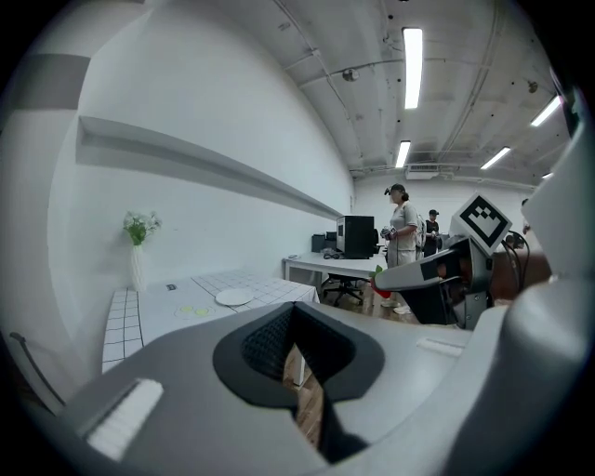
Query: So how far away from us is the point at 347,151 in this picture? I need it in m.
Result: 2.98 m
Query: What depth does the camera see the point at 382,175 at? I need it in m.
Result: 4.00 m
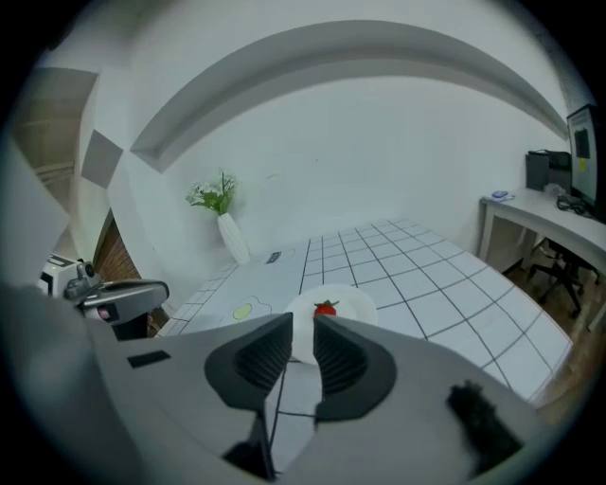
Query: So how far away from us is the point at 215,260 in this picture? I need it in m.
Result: 0.68 m
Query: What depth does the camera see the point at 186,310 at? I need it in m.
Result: 0.34 m
